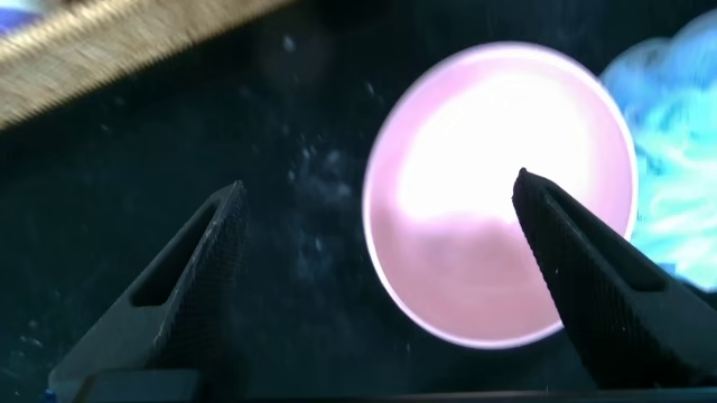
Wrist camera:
Seen from the camera, of point (92, 184) and point (475, 25) the further one is point (475, 25).
From the camera, point (434, 382) is more distant than point (324, 44) by 41mm.
The distance between the lens and point (338, 157) is 231mm.
Taking depth into account, point (215, 141) and point (92, 184) are 73mm apart.
In this photo, of point (525, 346) and point (215, 141), the more distant one is point (525, 346).
A straight line from point (525, 346) to point (338, 157) would be 203mm long.
